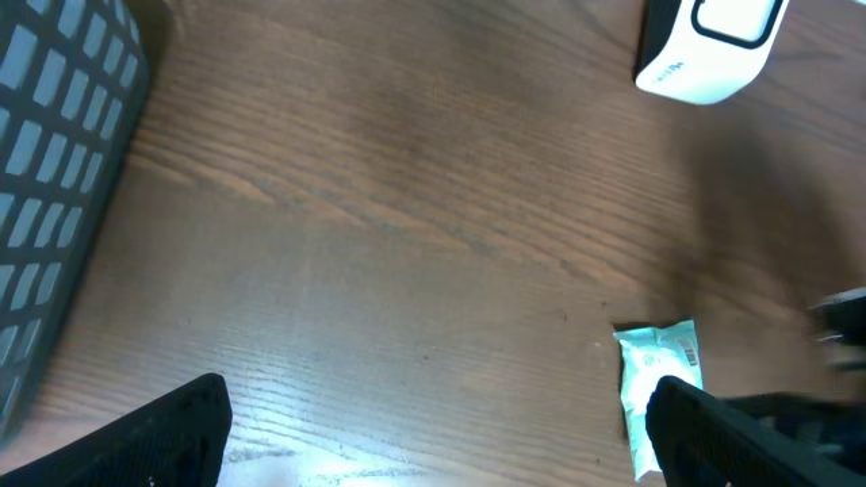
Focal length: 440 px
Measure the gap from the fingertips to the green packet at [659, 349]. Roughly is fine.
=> 37 centimeters
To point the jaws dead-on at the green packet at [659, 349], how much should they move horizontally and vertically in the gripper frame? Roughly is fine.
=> right by 20 centimeters, down by 19 centimeters
